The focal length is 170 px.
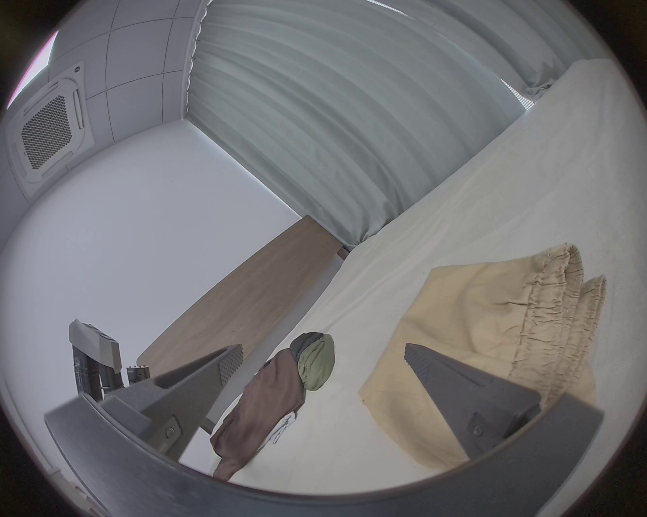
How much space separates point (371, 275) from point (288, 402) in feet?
1.537

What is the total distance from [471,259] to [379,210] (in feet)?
2.880

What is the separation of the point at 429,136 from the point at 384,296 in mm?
842

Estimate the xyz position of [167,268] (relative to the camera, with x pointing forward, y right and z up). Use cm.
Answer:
(83.5, -94.0, -5.6)

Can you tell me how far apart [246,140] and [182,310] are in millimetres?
1363

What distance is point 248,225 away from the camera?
1.221m

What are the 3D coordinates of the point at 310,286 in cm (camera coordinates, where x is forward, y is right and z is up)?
(112.0, -8.1, -18.0)

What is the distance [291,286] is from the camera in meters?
1.066

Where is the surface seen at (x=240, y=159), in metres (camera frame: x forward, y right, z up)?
(1.373, -0.760, 0.916)

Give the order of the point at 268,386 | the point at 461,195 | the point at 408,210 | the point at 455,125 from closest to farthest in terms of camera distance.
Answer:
the point at 268,386 → the point at 461,195 → the point at 455,125 → the point at 408,210

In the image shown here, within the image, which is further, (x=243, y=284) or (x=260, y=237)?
(x=260, y=237)

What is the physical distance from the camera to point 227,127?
4.008 ft

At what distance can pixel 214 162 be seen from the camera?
1331mm

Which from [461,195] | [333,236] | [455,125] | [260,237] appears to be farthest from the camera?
[333,236]

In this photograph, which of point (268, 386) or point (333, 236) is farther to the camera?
point (333, 236)

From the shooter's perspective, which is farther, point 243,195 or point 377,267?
point 243,195

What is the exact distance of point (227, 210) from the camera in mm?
1191

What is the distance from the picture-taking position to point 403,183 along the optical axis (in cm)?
90.3

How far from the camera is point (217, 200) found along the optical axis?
3.903ft

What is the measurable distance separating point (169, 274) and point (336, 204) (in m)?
1.198

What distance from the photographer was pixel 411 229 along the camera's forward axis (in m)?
0.640

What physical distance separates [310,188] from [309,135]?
38.1 cm

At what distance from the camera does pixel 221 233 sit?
1096 millimetres
